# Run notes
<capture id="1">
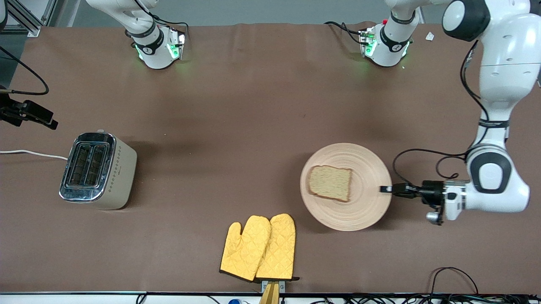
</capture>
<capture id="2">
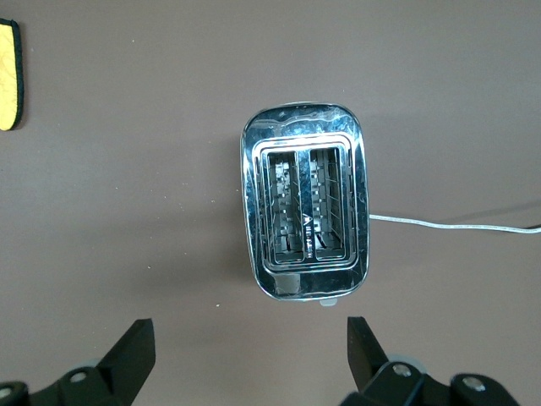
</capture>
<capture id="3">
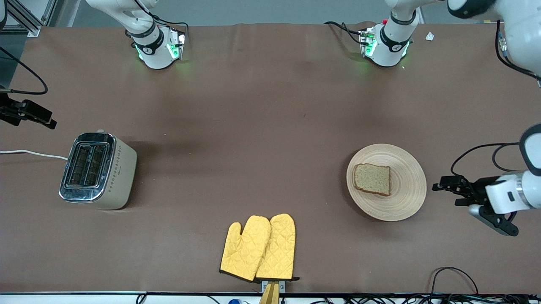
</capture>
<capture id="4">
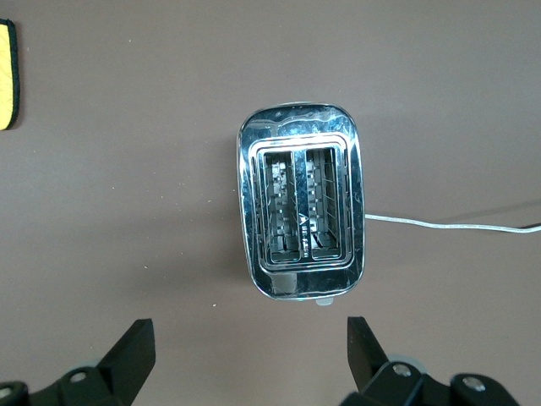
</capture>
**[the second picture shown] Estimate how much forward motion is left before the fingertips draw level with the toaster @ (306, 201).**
254 millimetres

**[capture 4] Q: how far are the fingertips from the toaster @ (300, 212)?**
259 millimetres

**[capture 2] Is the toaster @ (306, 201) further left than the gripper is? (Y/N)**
N

